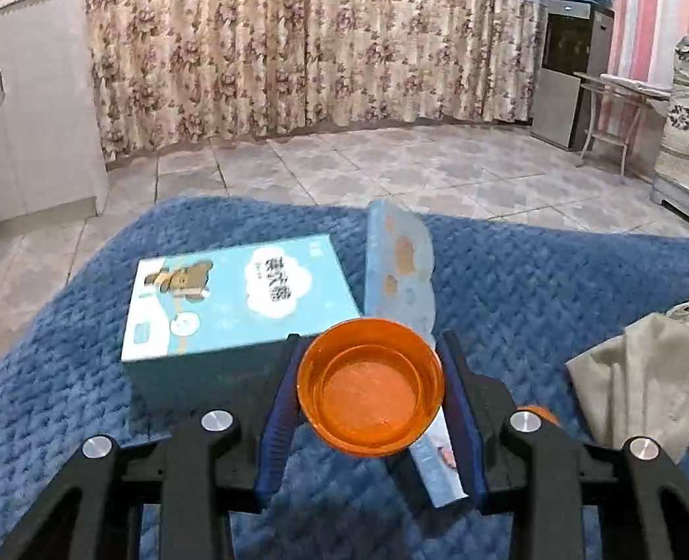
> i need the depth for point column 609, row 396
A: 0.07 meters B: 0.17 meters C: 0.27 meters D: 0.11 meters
B: 0.17 meters
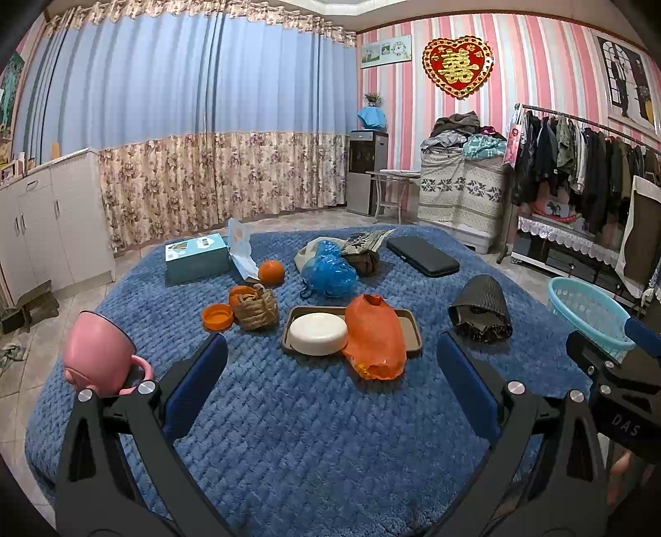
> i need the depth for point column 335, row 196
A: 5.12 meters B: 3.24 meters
B: 3.24 meters
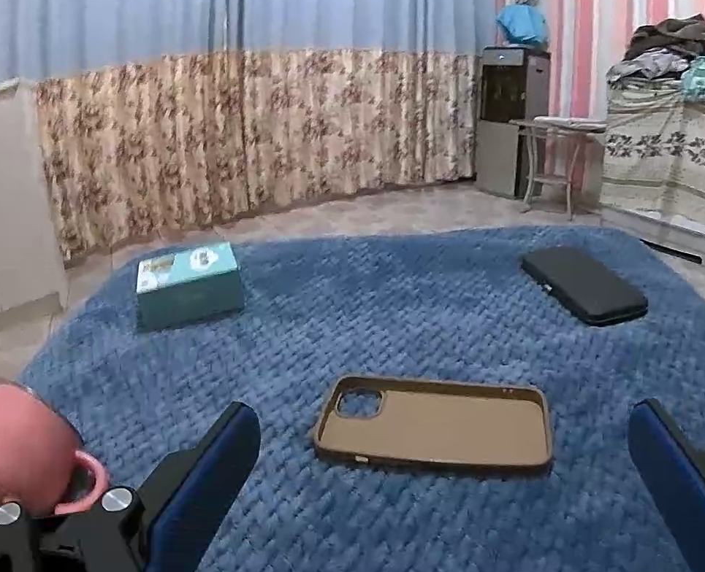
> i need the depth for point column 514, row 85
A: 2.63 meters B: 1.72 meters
A: 2.63 meters
